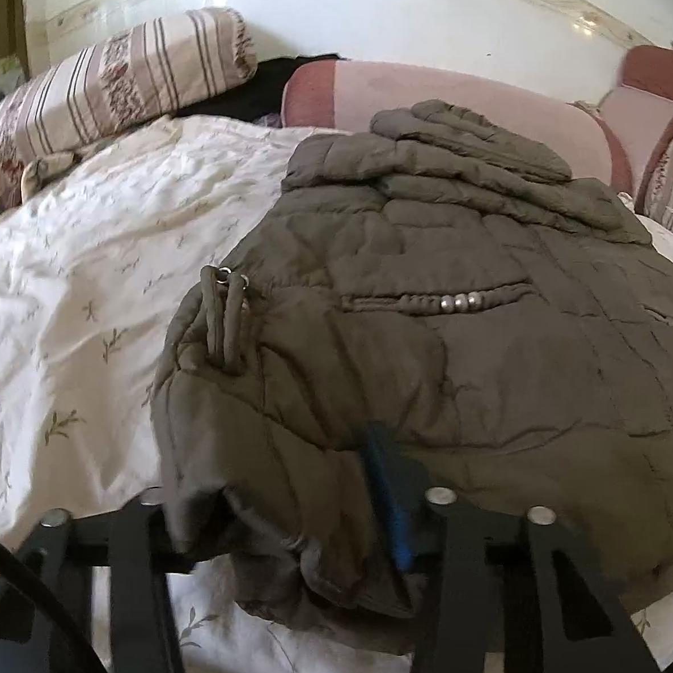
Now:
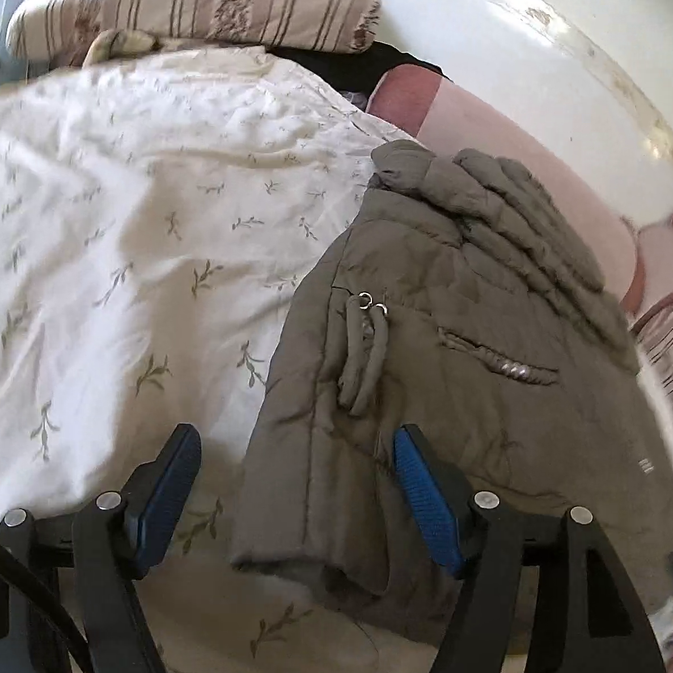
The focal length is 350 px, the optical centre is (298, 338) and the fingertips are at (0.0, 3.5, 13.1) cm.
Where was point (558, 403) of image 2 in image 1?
[537, 315]
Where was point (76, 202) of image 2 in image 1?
[23, 323]
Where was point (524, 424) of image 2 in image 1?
[485, 358]
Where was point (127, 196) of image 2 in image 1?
[53, 303]
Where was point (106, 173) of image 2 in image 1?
[42, 290]
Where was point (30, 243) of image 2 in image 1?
out of view
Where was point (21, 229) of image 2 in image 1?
out of view
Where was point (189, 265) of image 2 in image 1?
[97, 337]
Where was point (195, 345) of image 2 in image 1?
[106, 398]
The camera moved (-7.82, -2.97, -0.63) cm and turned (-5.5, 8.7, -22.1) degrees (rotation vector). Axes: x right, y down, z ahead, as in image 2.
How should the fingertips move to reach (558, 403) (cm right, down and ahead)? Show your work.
In image 1: (537, 315)
Lens distortion: too large to triangulate
Depth by eye ≈ 19.8 cm
Right of the camera ≈ 18.8 cm
Down from the camera ≈ 4.7 cm
From the fingertips = (right, down, depth) - fingertips = (18.8, 4.7, 19.8) - (0.0, 3.5, 13.1) = (18.8, 1.2, 6.7) cm
If I closed now, would that point be between the fingertips? no
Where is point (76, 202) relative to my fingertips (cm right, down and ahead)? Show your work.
In image 1: (23, 323)
Lens distortion: too large to triangulate
Depth by eye ≈ 17.5 cm
Right of the camera ≈ -14.0 cm
Down from the camera ≈ -8.6 cm
From the fingertips = (right, down, depth) - fingertips = (-14.0, -8.6, 17.5) - (0.0, 3.5, 13.1) = (-14.0, -12.1, 4.4) cm
If I closed now, would that point be between the fingertips? no
